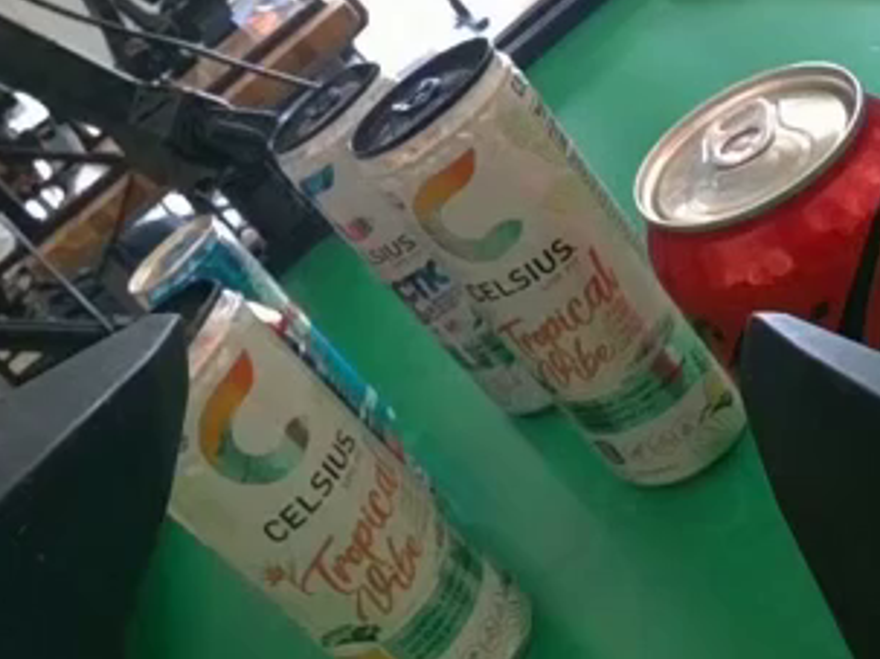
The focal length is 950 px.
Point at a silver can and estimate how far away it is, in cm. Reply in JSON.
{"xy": [466, 152], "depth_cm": 27.9}
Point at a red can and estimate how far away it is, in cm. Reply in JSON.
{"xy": [800, 207], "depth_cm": 19.6}
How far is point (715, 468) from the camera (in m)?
0.323
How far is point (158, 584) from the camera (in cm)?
50.1
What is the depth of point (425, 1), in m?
3.459
